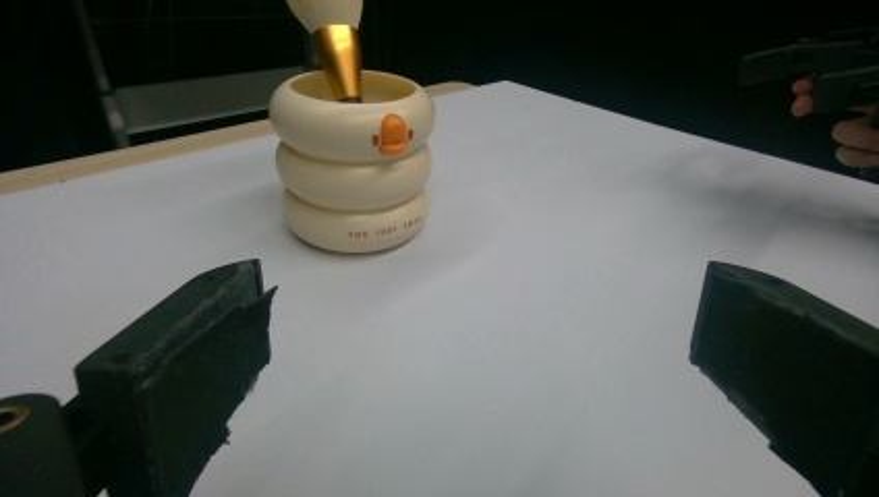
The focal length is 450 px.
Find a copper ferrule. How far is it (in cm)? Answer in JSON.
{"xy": [336, 36], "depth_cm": 28.5}
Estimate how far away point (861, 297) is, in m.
0.318
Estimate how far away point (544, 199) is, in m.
0.399
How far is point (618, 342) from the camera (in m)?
0.258
